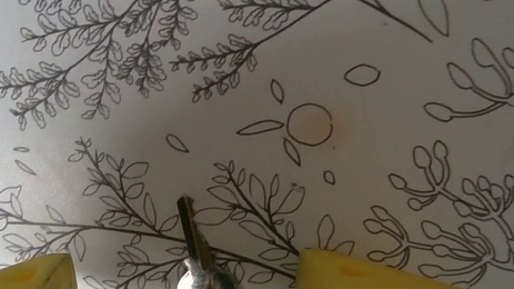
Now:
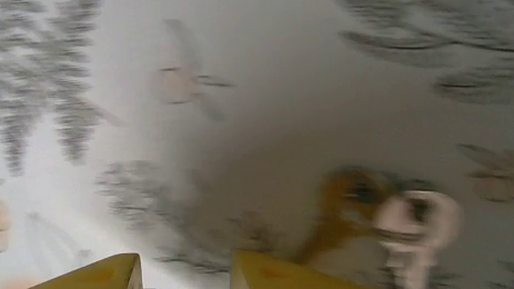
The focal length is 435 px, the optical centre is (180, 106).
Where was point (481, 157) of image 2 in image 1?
out of view
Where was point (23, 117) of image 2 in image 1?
out of view
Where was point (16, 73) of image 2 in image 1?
out of view
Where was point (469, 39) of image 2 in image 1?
out of view
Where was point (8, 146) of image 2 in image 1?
out of view
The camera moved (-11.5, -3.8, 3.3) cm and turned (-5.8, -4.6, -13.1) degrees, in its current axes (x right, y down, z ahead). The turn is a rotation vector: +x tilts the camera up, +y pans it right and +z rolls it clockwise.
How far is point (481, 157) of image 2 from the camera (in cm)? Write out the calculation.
Same point in image 1: out of view, so can't triangulate
Depth by eye ~ 7.7 cm
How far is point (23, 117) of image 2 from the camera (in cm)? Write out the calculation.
Same point in image 1: out of view, so can't triangulate
Depth by eye ~ 10.7 cm
